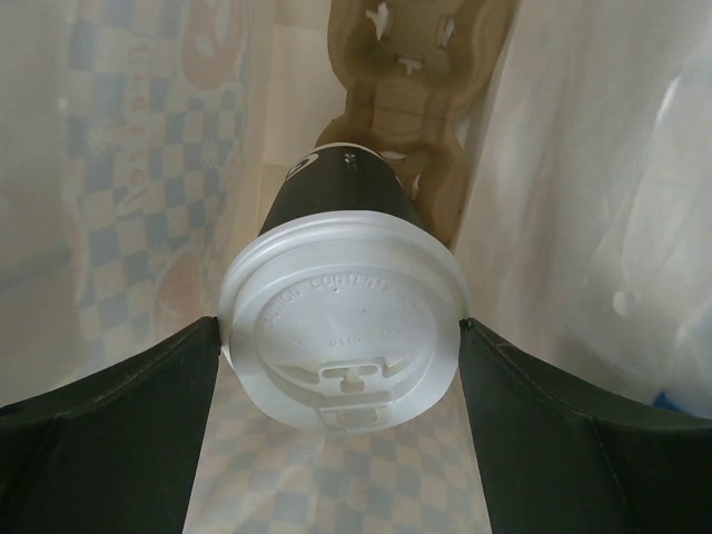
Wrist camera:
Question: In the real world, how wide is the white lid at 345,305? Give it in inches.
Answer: Best guess: 3.0 inches.

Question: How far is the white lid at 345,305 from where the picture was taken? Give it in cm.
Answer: Approximately 13.0 centimetres.

